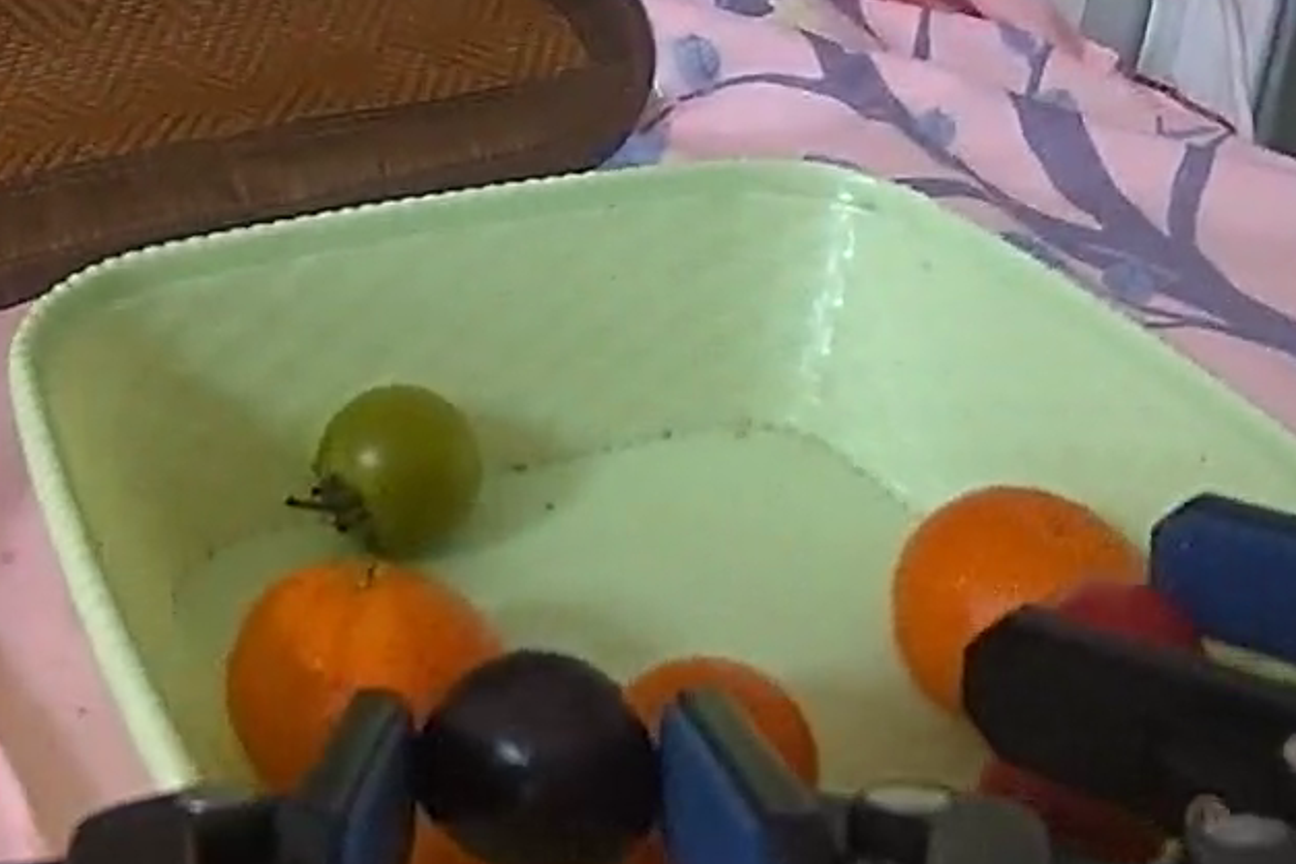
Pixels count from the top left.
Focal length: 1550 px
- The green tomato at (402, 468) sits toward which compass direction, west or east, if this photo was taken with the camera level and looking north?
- west
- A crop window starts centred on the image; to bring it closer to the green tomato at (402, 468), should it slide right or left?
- left
